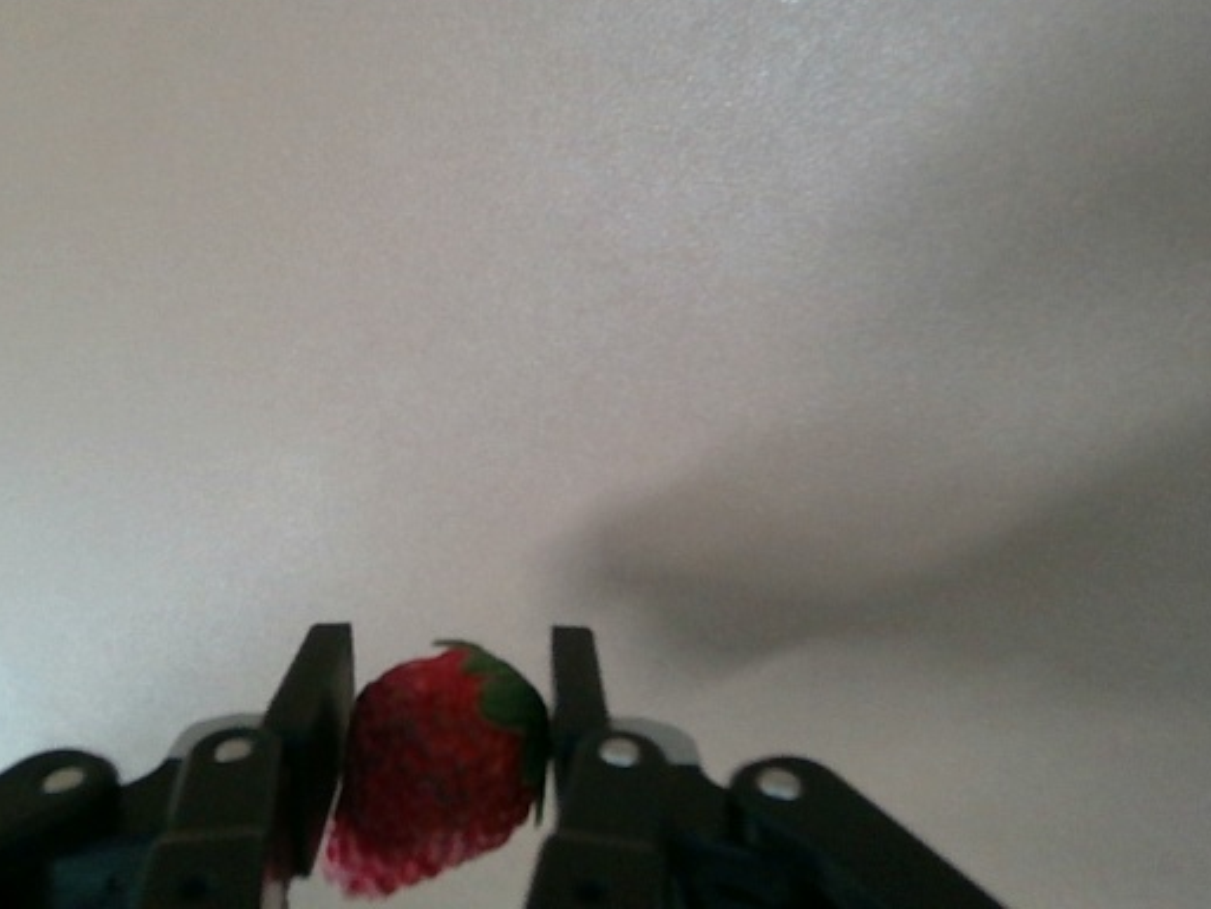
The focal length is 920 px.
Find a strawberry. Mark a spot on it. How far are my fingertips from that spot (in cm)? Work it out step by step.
Where the fingertips would meet: pixel (453, 678), depth: about 16.4 cm
Strawberry: pixel (447, 744), depth: about 13.4 cm
Forward = object depth - fingertip depth = 13.4 - 16.4 = -3.0 cm
Right of the fingertips: about 0.1 cm
Down from the fingertips: about -0.1 cm
Straight-line distance = sqrt(forward^2 + right^2 + down^2) = sqrt((-3.0)^2 + 0.1^2 + (-0.1)^2) = 3.0 cm
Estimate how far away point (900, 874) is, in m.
0.09
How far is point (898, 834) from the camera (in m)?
0.10
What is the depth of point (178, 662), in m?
0.28
